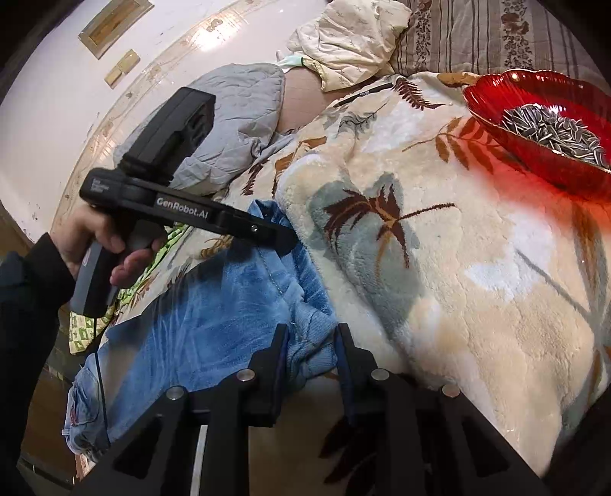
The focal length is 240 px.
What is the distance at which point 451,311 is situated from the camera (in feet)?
0.29

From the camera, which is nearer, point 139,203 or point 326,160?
point 139,203

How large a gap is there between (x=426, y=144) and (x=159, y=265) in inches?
22.34

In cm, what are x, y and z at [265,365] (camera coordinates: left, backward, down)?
(1.7, -8.4, 3.8)

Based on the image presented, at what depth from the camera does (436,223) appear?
129mm

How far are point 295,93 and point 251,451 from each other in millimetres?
686

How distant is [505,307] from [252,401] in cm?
10.9

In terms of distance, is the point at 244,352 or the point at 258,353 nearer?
the point at 258,353

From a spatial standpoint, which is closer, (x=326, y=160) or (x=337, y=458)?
(x=337, y=458)

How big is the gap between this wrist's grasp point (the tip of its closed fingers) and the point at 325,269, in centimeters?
3.8

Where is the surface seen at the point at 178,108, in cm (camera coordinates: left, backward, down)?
(8.9, -11.3, -10.9)

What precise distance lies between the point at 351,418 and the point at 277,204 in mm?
170

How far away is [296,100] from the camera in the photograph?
0.50 metres

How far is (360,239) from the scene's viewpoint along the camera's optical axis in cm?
11.2

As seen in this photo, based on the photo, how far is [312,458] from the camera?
0.08 m

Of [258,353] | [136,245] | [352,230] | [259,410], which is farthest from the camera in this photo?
[136,245]

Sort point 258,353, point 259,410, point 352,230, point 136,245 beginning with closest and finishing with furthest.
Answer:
point 259,410, point 258,353, point 352,230, point 136,245

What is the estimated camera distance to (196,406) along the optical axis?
61mm

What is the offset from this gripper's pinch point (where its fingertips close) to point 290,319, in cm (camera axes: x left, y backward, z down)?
(1.2, -0.1, -0.7)

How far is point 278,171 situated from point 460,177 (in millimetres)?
285

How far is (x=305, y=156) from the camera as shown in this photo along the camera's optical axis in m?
0.18

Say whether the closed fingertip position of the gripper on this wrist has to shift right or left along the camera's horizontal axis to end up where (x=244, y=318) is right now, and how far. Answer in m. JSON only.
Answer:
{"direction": "left", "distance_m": 0.044}

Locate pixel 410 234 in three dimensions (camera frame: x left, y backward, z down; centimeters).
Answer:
(-6.3, -13.7, -2.1)

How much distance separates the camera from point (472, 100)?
111 mm

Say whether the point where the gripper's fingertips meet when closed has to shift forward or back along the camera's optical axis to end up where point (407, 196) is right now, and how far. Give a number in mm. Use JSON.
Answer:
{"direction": "forward", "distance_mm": 32}

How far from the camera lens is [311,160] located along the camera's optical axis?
16.8 cm

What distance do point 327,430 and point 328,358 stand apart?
3.7cm
